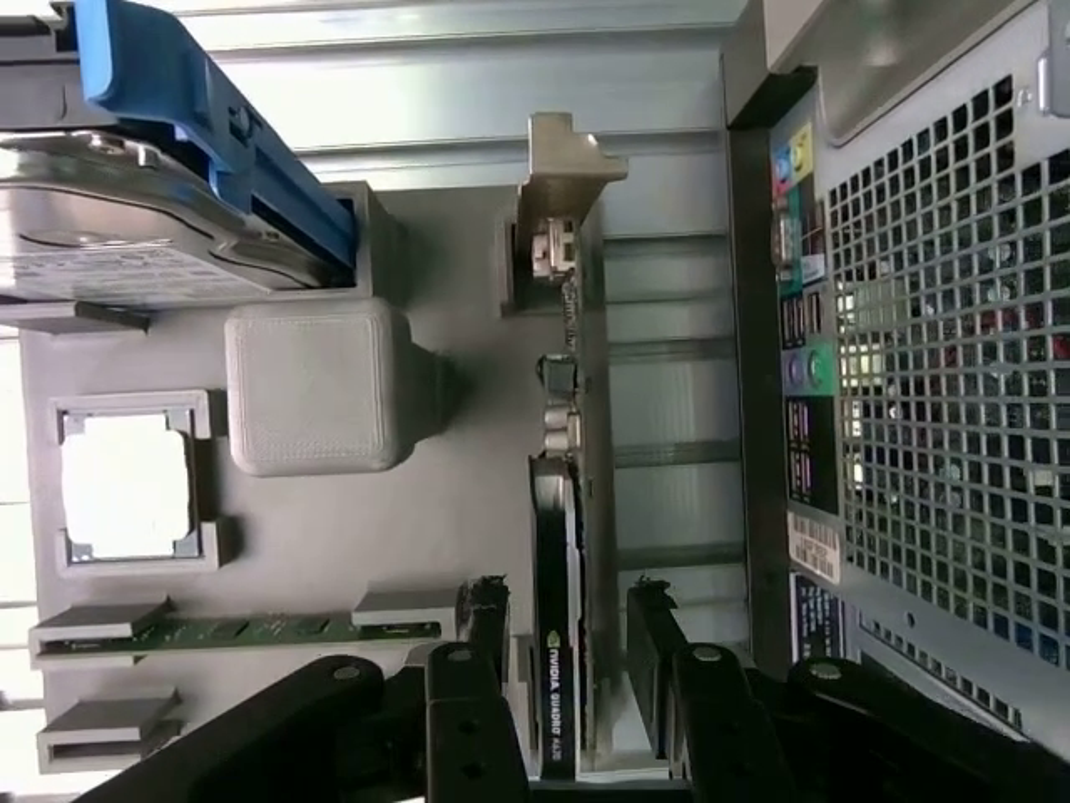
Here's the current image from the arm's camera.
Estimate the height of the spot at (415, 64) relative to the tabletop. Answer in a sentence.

It's 0 mm up.

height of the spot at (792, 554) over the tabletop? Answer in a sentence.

Its height is 15 mm.

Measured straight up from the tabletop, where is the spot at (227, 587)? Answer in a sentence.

Its height is 0 mm.

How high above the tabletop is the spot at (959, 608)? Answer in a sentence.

It's 102 mm up.

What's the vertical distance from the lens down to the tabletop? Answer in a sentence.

It's 248 mm up.

